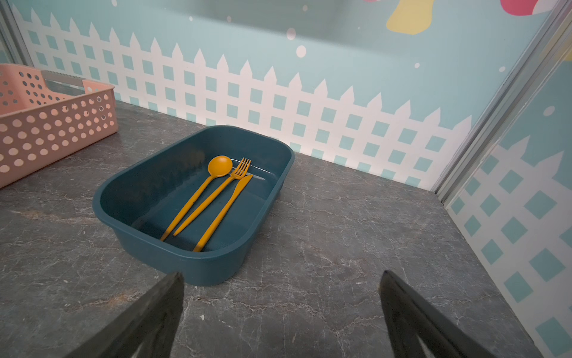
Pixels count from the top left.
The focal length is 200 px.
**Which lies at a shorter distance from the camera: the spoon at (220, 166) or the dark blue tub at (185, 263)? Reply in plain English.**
Weighing the spoon at (220, 166) against the dark blue tub at (185, 263) for camera distance, the nearer is the dark blue tub.

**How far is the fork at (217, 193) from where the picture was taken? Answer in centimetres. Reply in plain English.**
The distance between the lens and the fork at (217, 193) is 30.2 centimetres.

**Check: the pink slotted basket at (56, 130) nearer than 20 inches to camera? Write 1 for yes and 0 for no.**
1

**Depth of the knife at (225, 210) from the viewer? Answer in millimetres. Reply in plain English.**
Measured from the camera, the knife at (225, 210) is 279 millimetres away.

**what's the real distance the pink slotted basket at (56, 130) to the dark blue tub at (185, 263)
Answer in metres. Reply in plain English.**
The estimated distance from the dark blue tub at (185, 263) to the pink slotted basket at (56, 130) is 0.311 metres.

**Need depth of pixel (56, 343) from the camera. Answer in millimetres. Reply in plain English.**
The z-distance from the camera to pixel (56, 343) is 154 millimetres.

